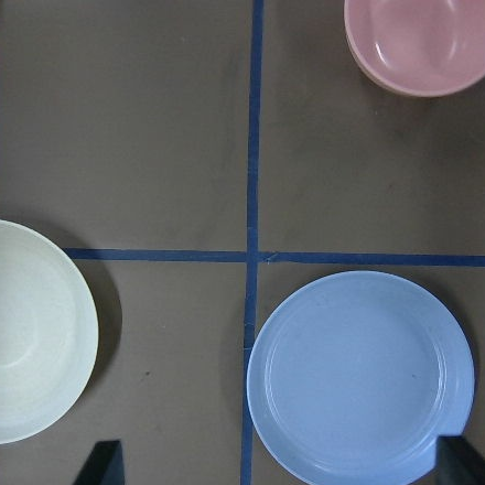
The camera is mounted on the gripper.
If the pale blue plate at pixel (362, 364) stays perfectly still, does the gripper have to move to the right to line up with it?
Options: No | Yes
Yes
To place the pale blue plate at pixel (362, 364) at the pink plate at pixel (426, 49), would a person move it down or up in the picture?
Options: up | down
up
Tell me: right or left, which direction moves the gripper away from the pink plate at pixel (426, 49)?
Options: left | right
left
